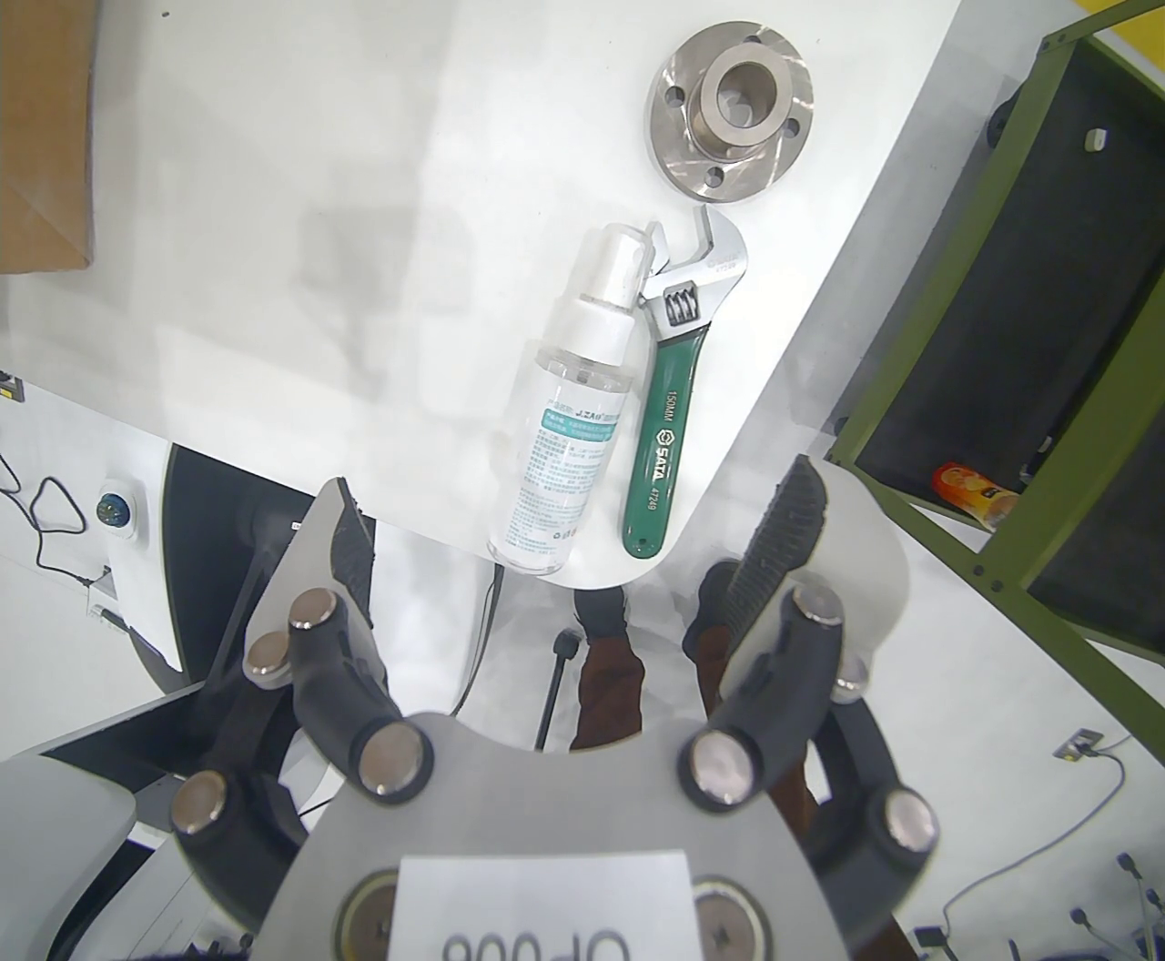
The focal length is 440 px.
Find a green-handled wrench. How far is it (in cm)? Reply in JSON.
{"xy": [681, 298], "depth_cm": 16.8}
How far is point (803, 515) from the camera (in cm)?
9.3
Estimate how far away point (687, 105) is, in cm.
14.2
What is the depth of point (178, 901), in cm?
33.5
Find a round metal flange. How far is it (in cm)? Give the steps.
Position in the image: (754, 78)
Endpoints: (667, 175), (794, 47)
Apparent size = √((794 − 667)² + (175 − 47)²) = 180 px
Actual size ≈ 5.7 cm
Depth = focal length × actual size / apparent size = 440 × 5.7 / 180 = 13.9 cm
